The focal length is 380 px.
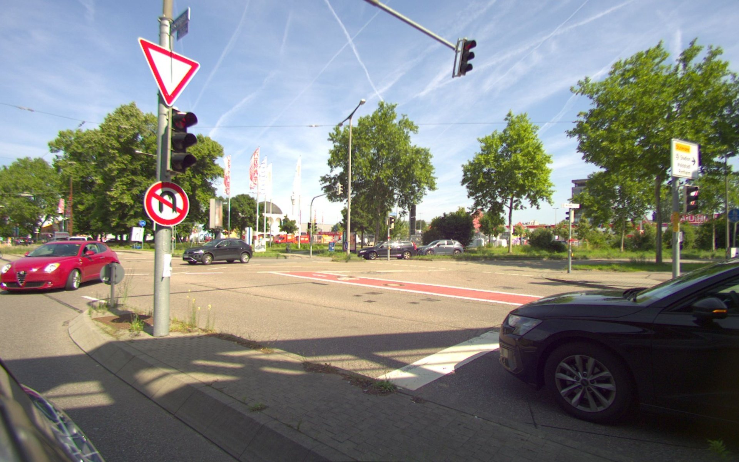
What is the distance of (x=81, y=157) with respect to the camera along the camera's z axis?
7262 cm

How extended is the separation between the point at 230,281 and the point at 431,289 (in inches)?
295

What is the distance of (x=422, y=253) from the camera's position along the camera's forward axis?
111 ft

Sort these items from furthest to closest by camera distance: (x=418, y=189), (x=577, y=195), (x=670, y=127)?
(x=577, y=195) > (x=418, y=189) > (x=670, y=127)

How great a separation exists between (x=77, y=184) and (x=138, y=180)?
23973 mm

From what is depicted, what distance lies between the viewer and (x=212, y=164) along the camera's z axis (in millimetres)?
63189

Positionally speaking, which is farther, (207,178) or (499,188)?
(207,178)

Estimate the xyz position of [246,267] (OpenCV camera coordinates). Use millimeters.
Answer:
(-6518, 2065, 21450)

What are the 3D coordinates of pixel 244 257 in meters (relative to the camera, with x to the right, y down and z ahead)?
(-7.59, 1.73, 24.38)

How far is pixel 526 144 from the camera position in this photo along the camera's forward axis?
3748 centimetres

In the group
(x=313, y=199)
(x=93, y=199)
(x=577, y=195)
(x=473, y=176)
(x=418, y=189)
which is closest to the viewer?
(x=313, y=199)

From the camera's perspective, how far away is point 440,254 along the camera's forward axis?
29543mm

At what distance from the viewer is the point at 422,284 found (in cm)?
1365

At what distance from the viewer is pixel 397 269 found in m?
21.3

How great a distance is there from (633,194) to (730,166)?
2744cm

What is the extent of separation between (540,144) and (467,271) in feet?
72.0

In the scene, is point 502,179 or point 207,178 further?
point 207,178

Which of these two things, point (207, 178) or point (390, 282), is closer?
point (390, 282)

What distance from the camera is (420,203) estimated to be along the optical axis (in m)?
39.5

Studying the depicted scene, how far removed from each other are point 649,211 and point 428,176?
1122 inches

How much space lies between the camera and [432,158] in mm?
35737

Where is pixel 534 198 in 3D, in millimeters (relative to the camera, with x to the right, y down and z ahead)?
(18355, -3295, 41384)

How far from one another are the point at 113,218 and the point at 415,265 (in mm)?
53016
